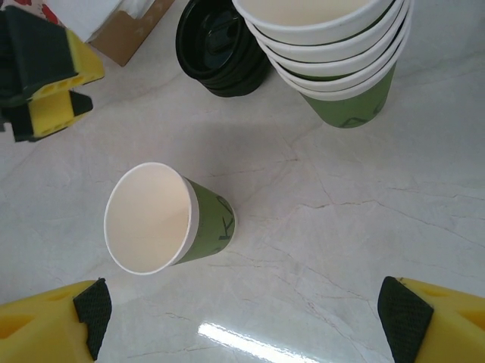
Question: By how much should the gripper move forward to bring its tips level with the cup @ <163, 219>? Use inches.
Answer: 6.8 inches

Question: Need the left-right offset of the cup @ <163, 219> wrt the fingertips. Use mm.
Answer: left: 75 millimetres

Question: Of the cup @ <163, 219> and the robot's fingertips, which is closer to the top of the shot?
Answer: the cup @ <163, 219>

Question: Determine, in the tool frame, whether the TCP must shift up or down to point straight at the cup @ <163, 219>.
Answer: down

